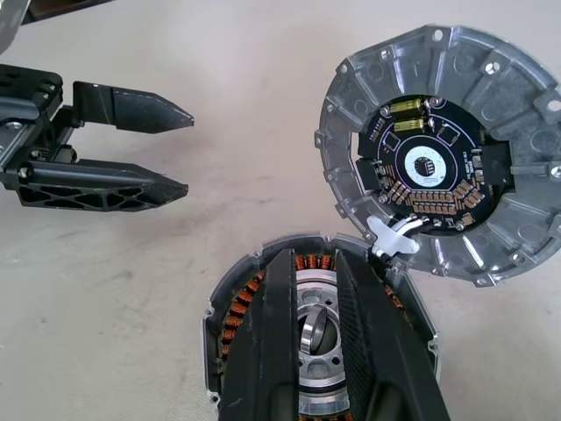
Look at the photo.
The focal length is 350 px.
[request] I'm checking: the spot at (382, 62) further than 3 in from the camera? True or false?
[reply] True
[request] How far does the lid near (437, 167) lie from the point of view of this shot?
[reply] About 4.5 in
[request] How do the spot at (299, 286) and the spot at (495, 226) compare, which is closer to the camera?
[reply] The spot at (495, 226)
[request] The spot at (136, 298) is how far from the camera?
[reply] About 7.4 in
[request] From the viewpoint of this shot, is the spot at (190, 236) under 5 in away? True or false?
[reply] False
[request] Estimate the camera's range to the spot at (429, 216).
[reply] About 5.0 in
